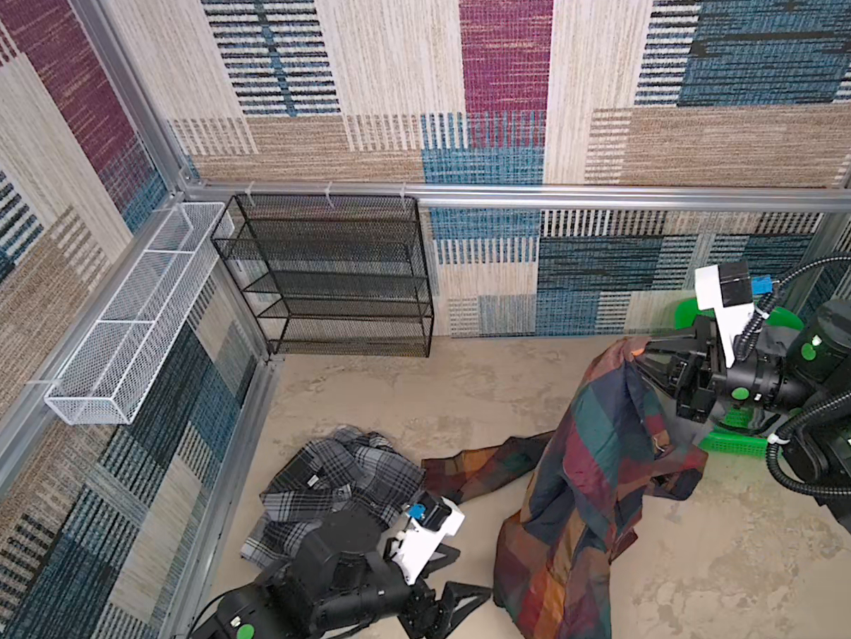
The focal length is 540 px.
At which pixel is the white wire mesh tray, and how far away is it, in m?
(110, 376), 0.717 m
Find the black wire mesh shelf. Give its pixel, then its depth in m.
(318, 275), 1.131 m
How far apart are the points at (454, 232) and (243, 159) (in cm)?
38.9
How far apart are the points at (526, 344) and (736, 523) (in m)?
0.572
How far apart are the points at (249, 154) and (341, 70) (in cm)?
23.2
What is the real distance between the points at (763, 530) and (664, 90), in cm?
75.7
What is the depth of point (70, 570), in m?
0.709
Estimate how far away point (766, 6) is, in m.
0.766
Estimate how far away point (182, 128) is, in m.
0.881
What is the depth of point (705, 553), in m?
0.912
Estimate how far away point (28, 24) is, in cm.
65.6
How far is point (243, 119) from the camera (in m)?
0.873
